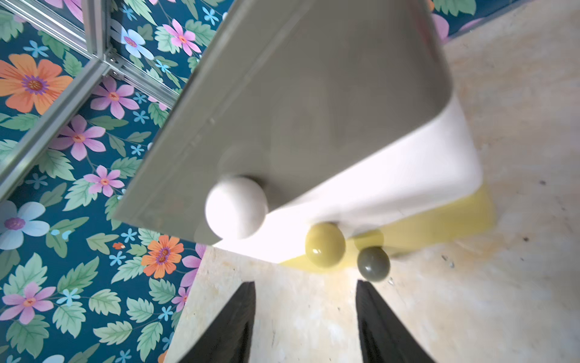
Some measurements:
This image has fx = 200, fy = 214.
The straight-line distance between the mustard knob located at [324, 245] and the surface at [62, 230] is 639 mm.
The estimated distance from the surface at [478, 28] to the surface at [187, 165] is 358 mm.
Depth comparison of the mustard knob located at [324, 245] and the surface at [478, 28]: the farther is the surface at [478, 28].
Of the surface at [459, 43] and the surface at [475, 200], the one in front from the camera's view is the surface at [475, 200].
